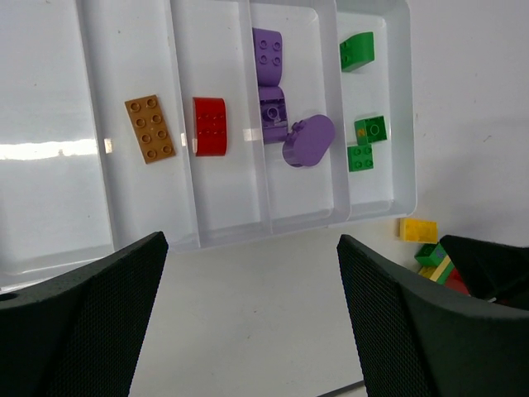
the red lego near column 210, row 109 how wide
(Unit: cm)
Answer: 3.3 centimeters
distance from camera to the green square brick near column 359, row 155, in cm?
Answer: 40.0 centimeters
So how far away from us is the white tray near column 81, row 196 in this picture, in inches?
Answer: 12.5 inches
